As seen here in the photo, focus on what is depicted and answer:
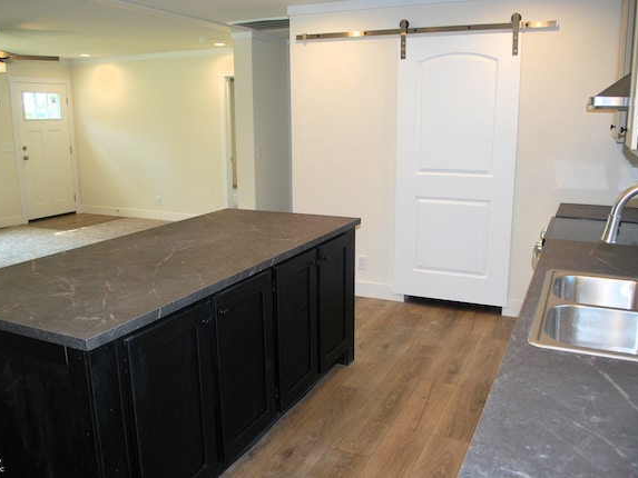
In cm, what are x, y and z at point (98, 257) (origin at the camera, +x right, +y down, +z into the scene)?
(-96, 8, 244)

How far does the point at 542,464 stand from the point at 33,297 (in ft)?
5.41

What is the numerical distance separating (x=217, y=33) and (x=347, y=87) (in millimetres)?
2166

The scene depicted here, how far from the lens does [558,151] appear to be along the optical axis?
390 centimetres

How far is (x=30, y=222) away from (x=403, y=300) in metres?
6.29

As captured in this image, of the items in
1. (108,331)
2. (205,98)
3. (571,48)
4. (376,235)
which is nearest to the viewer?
(108,331)

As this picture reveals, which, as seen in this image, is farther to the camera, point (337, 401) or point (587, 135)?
point (587, 135)

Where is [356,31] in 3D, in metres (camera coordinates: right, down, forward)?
(0.29, -1.61, 4.33)

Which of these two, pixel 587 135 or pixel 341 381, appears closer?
pixel 341 381

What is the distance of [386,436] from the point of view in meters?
2.66

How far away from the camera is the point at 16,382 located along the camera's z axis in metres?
1.77

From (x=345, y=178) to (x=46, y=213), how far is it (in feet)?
19.6

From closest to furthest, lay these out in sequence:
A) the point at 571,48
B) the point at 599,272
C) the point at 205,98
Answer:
the point at 599,272 < the point at 571,48 < the point at 205,98

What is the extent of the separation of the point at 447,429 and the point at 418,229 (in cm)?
196

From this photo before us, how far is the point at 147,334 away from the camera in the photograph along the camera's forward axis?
1789 mm

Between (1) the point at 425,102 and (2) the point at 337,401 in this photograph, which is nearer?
(2) the point at 337,401

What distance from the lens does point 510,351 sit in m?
1.38

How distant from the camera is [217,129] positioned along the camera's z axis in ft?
25.0

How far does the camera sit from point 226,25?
5309 mm

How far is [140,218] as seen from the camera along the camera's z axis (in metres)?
8.55

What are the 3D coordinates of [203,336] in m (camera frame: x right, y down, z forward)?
(-0.43, 0.36, 2.06)

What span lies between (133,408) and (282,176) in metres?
4.63

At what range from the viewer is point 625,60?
2.92 m
